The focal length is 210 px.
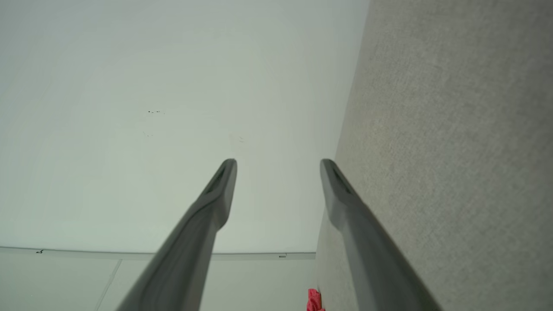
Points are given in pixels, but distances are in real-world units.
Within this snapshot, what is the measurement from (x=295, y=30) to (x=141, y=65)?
1.338 ft

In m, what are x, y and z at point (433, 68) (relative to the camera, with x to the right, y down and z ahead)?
(0.133, -0.071, 0.172)

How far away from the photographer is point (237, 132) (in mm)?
654

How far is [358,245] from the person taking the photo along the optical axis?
0.067 meters

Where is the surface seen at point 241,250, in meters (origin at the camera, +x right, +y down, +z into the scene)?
(-0.167, 0.481, 1.040)

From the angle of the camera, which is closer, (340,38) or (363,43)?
(363,43)

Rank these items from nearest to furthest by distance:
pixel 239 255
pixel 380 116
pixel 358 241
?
pixel 358 241 → pixel 380 116 → pixel 239 255

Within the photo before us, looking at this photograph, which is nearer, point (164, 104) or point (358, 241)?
point (358, 241)

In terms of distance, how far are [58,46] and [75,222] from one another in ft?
2.667

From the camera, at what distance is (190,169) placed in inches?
29.49

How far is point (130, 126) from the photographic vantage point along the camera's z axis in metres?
0.652

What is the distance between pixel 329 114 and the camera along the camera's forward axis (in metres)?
0.609

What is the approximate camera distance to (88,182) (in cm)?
79.4

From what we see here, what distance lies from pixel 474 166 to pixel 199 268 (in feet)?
0.576

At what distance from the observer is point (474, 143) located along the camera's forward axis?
0.136 m

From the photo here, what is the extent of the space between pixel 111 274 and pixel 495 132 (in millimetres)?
1342

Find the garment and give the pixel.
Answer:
(314,300)

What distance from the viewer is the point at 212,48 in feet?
1.698
